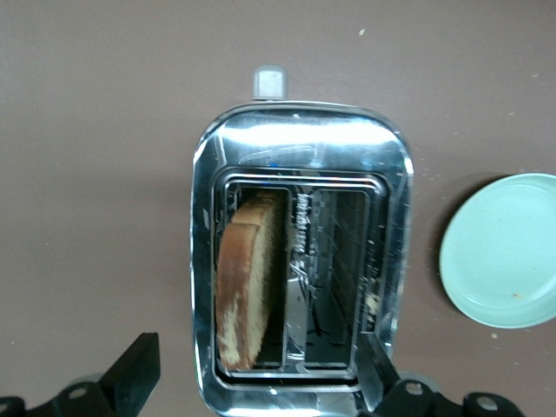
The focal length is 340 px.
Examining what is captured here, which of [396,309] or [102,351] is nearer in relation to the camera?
[396,309]

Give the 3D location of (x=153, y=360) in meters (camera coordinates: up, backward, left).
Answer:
(-0.063, -0.143, 0.055)

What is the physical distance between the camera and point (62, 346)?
44.3 centimetres

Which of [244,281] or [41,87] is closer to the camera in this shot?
[244,281]

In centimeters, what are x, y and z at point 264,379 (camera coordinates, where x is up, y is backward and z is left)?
(-12.6, -25.3, 1.2)

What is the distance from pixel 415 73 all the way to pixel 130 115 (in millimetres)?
329

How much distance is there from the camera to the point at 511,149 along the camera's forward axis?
0.403 m

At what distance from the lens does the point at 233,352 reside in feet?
0.647

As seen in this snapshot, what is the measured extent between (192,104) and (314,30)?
158 millimetres

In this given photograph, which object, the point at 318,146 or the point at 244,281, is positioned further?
the point at 318,146

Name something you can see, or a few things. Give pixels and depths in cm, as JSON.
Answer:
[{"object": "toaster", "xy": [296, 148], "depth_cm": 21.5}]

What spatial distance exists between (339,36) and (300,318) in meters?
0.305

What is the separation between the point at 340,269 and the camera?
0.944 feet

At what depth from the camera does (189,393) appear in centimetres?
46.2

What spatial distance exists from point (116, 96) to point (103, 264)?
20.4 cm

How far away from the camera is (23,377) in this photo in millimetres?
451

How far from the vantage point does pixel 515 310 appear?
434 mm

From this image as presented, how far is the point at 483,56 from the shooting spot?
380 millimetres
